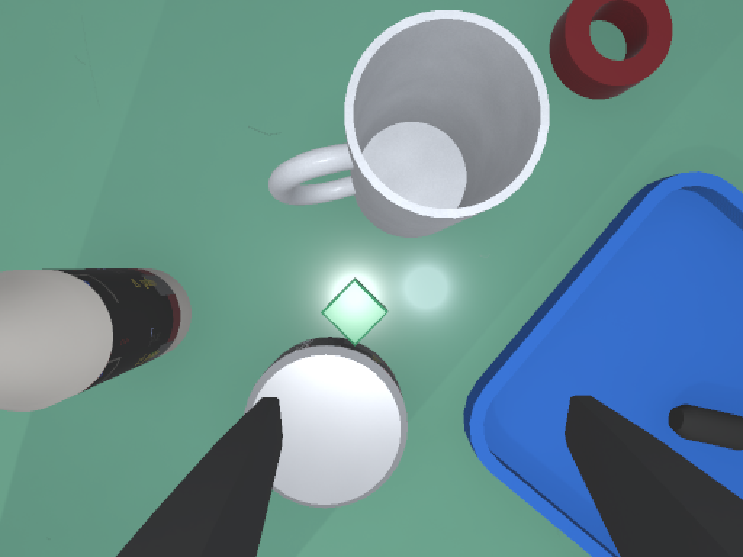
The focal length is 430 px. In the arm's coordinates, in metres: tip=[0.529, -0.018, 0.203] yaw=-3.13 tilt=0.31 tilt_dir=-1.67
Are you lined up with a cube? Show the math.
Cube: pixel (354, 311)
Going straight down, the gripper lands at: (385, 323)
Offset right in the image ≈ -0.017 m
Offset up in the image ≈ 0.010 m
Image right, in the arm's axes = (cos(yaw), sin(yaw)) = (cos(-3.13), sin(-3.13)) = (-1.000, -0.012)
Image up, in the arm's axes = (-sin(yaw), cos(yaw)) = (0.012, -1.000)
Move = offset right × image right + offset up × image up = -0.017 × (-1.000, -0.012) + 0.010 × (0.012, -1.000) = (0.017, -0.010) m
Goal = tip + move = (0.529, -0.018) + (0.017, -0.010) = (0.546, -0.028) m
Length of the move = √(0.017² + (-0.010)²) = 0.01972 m
Lined up (within 0.02 m)? 0.01972 < 0.02, so yes
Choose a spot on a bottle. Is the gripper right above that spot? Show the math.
Bottle: pixel (81, 329)
Going straight down, the gripper lands at: (385, 323)
Offset right in the image ≈ -0.114 m
Offset up in the image ≈ 0.012 m
Image right, in the arm's axes = (cos(yaw), sin(yaw)) = (cos(-3.13), sin(-3.13)) = (-1.000, -0.012)
Image up, in the arm's axes = (-sin(yaw), cos(yaw)) = (0.012, -1.000)
Move = offset right × image right + offset up × image up = -0.114 × (-1.000, -0.012) + 0.012 × (0.012, -1.000) = (0.114, -0.011) m
Goal = tip + move = (0.529, -0.018) + (0.114, -0.011) = (0.643, -0.029) m
Length of the move = √(0.114² + (-0.011)²) = 0.115 m
Lined up (within 0.02 m)? 0.115 ≥ 0.02, so no
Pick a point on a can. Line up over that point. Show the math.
Can: pixel (334, 421)
Going straight down, the gripper lands at: (385, 323)
Offset right in the image ≈ -0.029 m
Offset up in the image ≈ -0.045 m
Image right, in the arm's axes = (cos(yaw), sin(yaw)) = (cos(-3.13), sin(-3.13)) = (-1.000, -0.012)
Image up, in the arm's axes = (-sin(yaw), cos(yaw)) = (0.012, -1.000)
Move = offset right × image right + offset up × image up = -0.029 × (-1.000, -0.012) + (-0.045) × (0.012, -1.000) = (0.028, 0.045) m
Goal = tip + move = (0.529, -0.018) + (0.028, 0.045) = (0.557, 0.027) m
Length of the move = √(0.028² + 0.045²) = 0.053 m
Lined up already (within 0.02 m)? 0.053 ≥ 0.02, so no
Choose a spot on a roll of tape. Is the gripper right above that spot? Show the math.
Roll of tape: pixel (592, 68)
Going straight down, the gripper lands at: (385, 323)
Offset right in the image ≈ 0.113 m
Offset up in the image ≈ 0.139 m
Image right, in the arm's axes = (cos(yaw), sin(yaw)) = (cos(-3.13), sin(-3.13)) = (-1.000, -0.012)
Image up, in the arm's axes = (-sin(yaw), cos(yaw)) = (0.012, -1.000)
Move = offset right × image right + offset up × image up = 0.113 × (-1.000, -0.012) + 0.139 × (0.012, -1.000) = (-0.111, -0.140) m
Goal = tip + move = (0.529, -0.018) + (-0.111, -0.140) = (0.418, -0.158) m
Length of the move = √((-0.111)² + (-0.140)²) = 0.179 m
Lined up (within 0.02 m)? 0.179 ≥ 0.02, so no
